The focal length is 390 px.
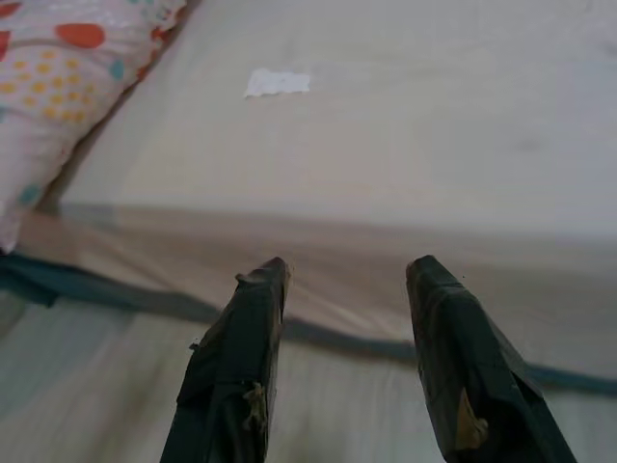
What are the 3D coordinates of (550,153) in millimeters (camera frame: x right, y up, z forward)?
(243, 72, 393)

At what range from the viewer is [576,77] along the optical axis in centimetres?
44.2

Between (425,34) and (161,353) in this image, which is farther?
(161,353)

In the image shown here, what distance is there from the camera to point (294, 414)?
2.267 ft

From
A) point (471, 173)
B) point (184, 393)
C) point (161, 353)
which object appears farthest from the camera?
point (161, 353)

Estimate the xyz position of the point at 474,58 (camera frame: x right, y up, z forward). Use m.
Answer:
(0.211, 0.213, 0.499)

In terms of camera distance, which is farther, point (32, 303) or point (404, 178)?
point (32, 303)

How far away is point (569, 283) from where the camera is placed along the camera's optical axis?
361mm

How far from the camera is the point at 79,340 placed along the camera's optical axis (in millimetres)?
879

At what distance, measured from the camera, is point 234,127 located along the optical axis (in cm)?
52.2

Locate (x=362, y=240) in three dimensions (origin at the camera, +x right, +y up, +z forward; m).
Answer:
(0.056, -0.015, 0.406)

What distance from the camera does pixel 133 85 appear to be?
0.64 m

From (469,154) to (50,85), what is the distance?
1.694 feet

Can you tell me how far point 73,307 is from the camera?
93.2 cm

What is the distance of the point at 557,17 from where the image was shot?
0.51 metres

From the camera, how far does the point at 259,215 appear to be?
0.43 meters

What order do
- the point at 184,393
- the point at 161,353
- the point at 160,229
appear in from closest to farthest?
the point at 184,393, the point at 160,229, the point at 161,353

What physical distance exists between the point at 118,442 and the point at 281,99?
727mm

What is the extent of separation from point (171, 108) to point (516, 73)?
46.5 centimetres

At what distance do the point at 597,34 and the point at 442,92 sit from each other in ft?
0.65

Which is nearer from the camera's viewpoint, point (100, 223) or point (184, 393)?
point (184, 393)

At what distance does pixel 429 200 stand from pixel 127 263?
0.44 m

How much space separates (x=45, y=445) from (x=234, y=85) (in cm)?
80.4
